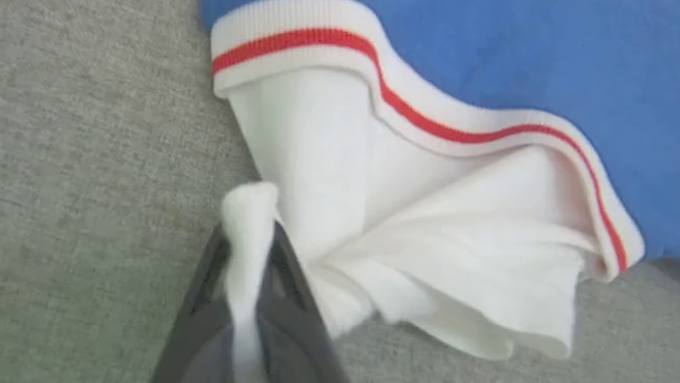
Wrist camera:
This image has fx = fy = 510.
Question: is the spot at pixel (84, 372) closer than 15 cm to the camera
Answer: yes

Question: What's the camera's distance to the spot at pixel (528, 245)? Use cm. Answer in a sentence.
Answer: That's 14.1 cm.

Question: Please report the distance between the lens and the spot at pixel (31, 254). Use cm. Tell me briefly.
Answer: 9.5 cm from the camera.

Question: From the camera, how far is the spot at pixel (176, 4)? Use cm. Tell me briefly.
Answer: 12.3 cm or so.

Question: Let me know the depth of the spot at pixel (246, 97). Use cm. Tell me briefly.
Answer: Close to 12.1 cm.

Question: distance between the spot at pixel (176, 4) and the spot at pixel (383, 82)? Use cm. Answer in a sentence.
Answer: It comes to 5.7 cm.

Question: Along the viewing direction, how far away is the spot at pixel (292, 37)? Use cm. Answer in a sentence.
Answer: It's about 11.8 cm away.

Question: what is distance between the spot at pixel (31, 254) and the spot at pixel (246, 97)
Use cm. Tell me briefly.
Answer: Straight line: 6.1 cm.

